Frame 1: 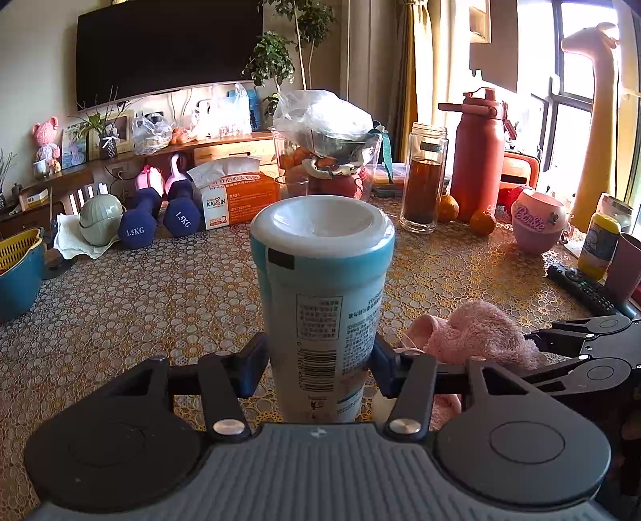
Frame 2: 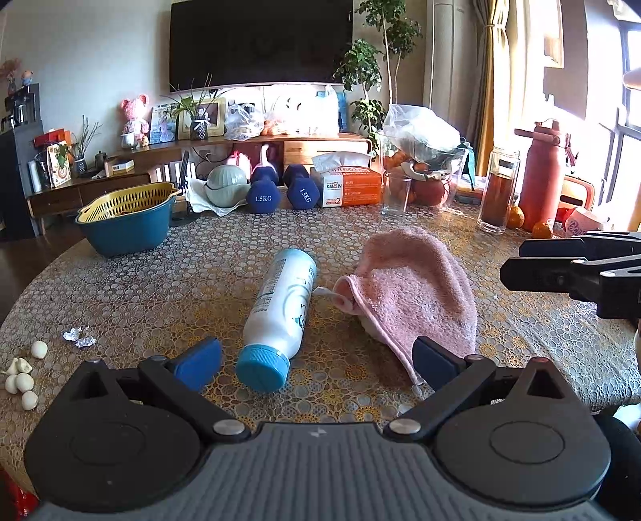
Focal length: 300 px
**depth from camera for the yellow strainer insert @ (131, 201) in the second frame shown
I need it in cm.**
The yellow strainer insert @ (131, 201) in the second frame shown sits about 48.7 centimetres away.

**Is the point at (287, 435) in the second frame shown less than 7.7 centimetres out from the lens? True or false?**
True.

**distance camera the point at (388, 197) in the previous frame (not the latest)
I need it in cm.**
It's roughly 63.1 centimetres from the lens.

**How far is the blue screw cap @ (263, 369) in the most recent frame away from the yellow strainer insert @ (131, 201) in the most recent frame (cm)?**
46.9 centimetres

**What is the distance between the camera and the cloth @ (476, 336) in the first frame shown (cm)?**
Depth: 19.0 centimetres.

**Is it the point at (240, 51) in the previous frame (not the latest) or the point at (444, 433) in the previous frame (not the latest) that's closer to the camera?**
The point at (444, 433) in the previous frame (not the latest) is nearer the lens.

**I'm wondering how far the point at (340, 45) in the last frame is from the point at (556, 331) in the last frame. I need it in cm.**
It comes to 192.5 centimetres.

